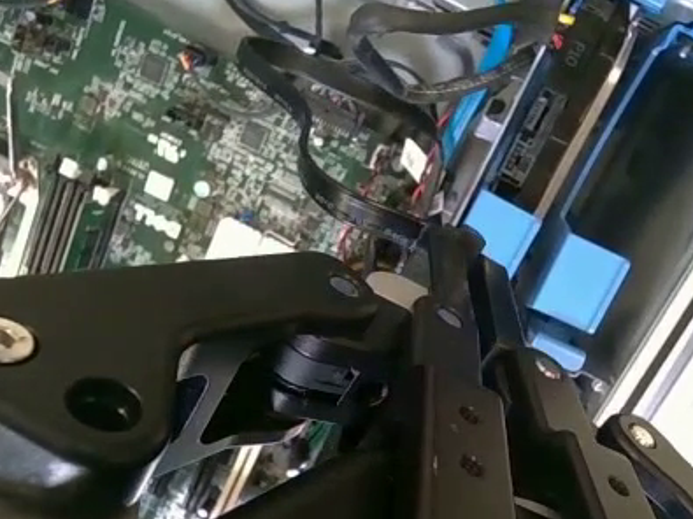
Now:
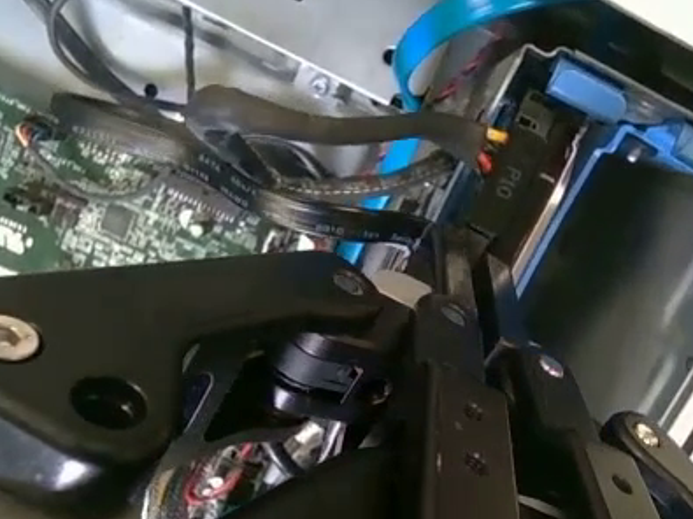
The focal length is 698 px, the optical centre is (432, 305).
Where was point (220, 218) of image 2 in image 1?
[337, 133]
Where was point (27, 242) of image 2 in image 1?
[181, 153]
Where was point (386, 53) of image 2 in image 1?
out of view
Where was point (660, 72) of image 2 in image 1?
out of view
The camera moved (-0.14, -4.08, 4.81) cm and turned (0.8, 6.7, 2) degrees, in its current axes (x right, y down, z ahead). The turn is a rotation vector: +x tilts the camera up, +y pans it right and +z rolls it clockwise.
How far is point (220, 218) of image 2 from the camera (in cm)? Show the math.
In image 1: (337, 133)
Lens distortion: small
Without the rotation = (337, 133) rotated by (-0.8, -6.7, -2) degrees = (247, 144)
Parallax in y = 144 - 218 = -74 px
Pixels from centre = 144 - 305 = -161 px
Depth = (focal length × move down - pixels from centre × move ahead) / parallax = (698 × (-4.08) - (-161) × 4.81) / (-74) = (-2847.84 - (-774.41)) / (-74) = -2073.43 / (-74) = 28.0 cm
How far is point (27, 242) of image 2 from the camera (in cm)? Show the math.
In image 1: (181, 153)
Lens distortion: small
Without the rotation = (181, 153) rotated by (-0.8, -6.7, -2) degrees = (80, 166)
Parallax in y = 166 - 242 = -76 px
Pixels from centre = 166 - 305 = -139 px
Depth = (focal length × move down - pixels from centre × move ahead) / parallax = (698 × (-4.08) - (-139) × 4.81) / (-76) = (-2847.84 - (-668.59)) / (-76) = -2179.25 / (-76) = 28.7 cm
